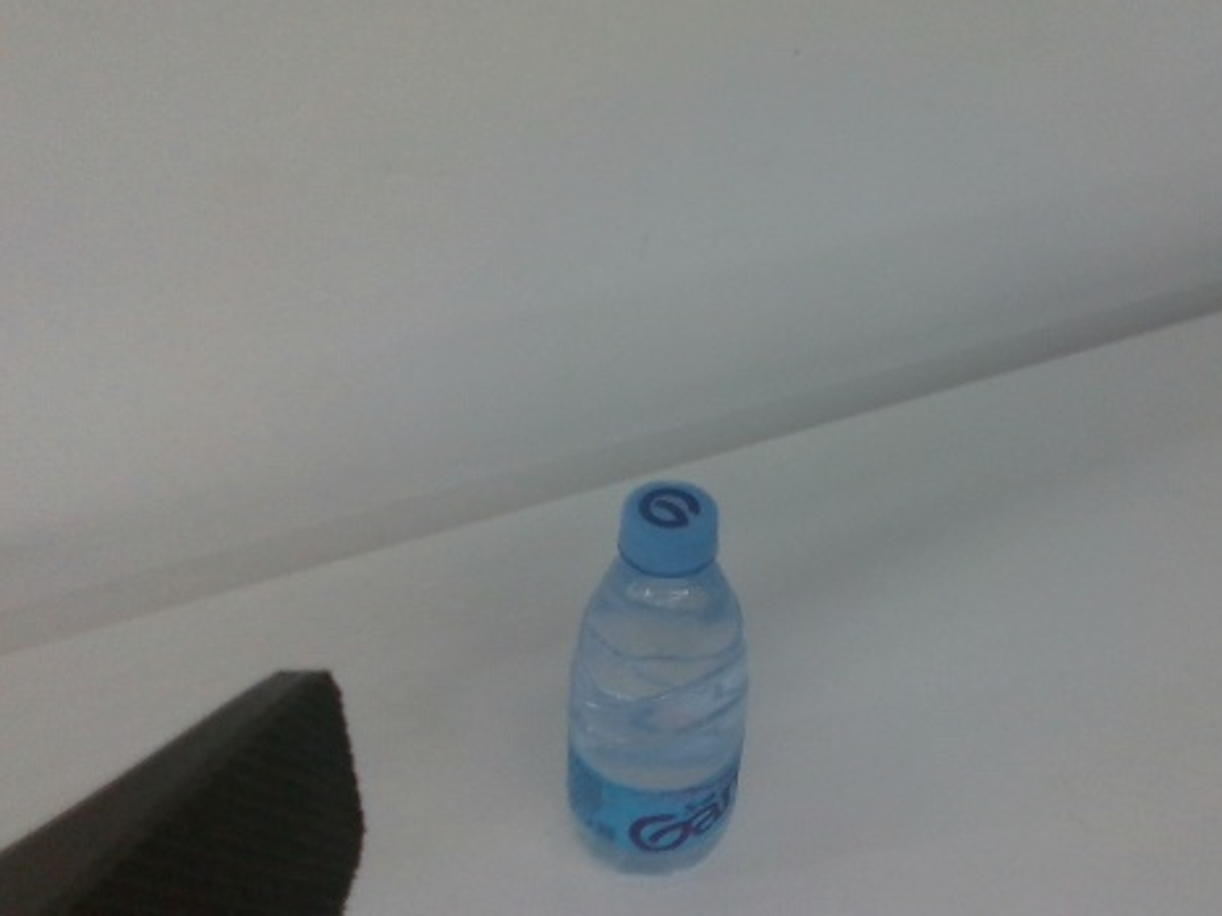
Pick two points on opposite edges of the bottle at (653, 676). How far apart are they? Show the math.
Actual span ≈ 6.1 cm
Edges: (571, 676), (747, 676)
Span in the image = 747 - 571 = 176 px
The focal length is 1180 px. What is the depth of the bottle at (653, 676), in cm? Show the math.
Distance = focal length × actual span / span in the image = 1180 × 6.1 / 176 = 40.9 cm
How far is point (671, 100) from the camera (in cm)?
57.5
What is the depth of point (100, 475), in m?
0.54
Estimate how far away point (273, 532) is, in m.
0.60
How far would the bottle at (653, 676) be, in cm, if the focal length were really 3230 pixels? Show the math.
Distance = focal length × actual span / span in the image = 3230 × 6.1 / 176 = 111.9 cm
